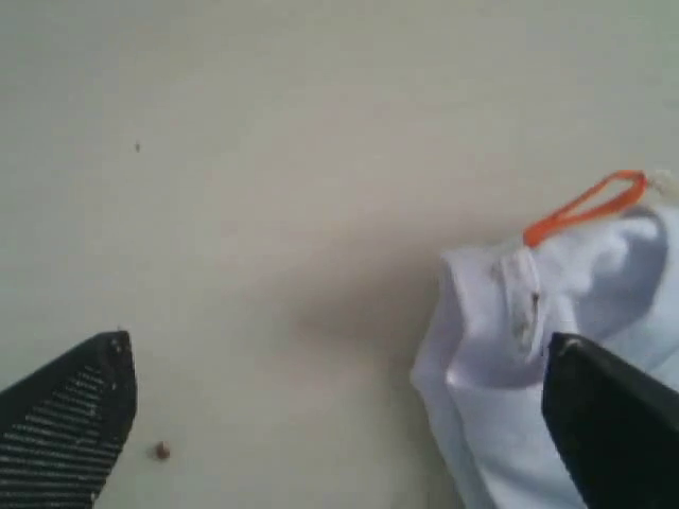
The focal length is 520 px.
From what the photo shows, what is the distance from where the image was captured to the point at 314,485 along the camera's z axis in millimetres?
215

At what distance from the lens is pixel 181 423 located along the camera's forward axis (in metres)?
0.23

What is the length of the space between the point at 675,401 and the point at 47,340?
10.40 inches

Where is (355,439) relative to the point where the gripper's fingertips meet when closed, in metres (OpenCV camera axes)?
(0.006, 0.055, 0.099)

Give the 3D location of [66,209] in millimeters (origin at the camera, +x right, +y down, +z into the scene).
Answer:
(-147, -12, 285)

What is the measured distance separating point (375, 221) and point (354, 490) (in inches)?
4.59

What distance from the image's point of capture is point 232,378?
0.24m

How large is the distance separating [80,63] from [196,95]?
86 millimetres

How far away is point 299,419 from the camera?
0.23 m

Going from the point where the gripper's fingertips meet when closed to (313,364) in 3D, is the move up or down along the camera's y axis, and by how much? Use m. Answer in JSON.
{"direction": "down", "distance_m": 0.027}

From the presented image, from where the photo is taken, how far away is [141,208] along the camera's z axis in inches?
10.91

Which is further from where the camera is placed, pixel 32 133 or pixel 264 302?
pixel 32 133

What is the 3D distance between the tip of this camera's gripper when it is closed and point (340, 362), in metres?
0.11

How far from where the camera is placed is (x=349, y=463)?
21.6cm

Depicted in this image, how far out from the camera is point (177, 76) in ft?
1.00

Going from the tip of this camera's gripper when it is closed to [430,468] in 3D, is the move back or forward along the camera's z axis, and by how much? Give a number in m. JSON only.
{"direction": "forward", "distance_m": 0.091}

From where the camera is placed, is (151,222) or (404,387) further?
(151,222)

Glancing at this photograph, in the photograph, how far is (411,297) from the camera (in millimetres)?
235

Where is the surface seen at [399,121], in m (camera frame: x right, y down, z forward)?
(0.032, -0.056, 0.268)

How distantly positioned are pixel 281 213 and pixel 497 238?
104 mm

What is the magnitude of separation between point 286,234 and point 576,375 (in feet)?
0.56

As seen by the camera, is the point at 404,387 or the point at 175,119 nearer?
the point at 404,387

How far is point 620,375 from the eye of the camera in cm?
9.5

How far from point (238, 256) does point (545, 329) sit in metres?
0.15

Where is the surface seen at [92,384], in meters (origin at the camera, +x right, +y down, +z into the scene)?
(-0.047, 0.029, 0.101)
